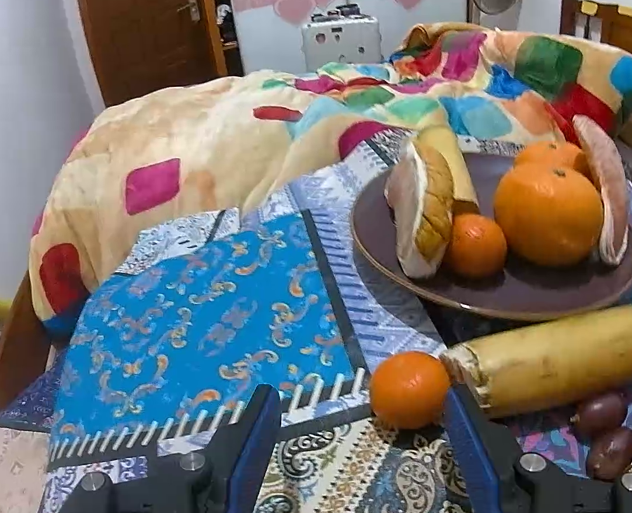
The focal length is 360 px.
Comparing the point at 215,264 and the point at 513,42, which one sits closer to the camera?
the point at 215,264

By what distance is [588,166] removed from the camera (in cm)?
18.6

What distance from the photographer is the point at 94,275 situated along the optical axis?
0.478m

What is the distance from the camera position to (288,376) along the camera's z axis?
0.166 m

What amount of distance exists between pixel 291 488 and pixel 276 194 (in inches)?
13.27

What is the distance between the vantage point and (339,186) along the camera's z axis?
399mm

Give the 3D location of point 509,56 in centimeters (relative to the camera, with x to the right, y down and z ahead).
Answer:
(39.4, -45.2, 60.9)

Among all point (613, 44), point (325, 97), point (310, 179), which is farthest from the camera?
point (613, 44)

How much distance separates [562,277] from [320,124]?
1.153 feet

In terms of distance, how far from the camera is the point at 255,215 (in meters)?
0.418

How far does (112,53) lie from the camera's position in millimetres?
1881

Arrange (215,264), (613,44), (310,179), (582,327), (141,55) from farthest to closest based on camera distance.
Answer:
(141,55)
(613,44)
(310,179)
(215,264)
(582,327)

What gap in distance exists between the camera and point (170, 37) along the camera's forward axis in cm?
193.6

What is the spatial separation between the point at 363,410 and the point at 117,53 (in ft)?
8.847

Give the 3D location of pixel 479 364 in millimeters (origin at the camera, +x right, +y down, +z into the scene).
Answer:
(60, 39, 118)

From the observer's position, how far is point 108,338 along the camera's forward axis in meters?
0.212

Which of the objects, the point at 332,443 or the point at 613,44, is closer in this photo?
the point at 332,443

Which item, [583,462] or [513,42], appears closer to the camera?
[583,462]

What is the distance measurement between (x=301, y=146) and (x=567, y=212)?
13.31 inches

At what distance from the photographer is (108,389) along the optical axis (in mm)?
179

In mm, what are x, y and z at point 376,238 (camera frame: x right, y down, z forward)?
(35, -11, 211)

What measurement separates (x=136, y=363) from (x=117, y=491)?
143 millimetres

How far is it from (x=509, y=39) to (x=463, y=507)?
854 mm
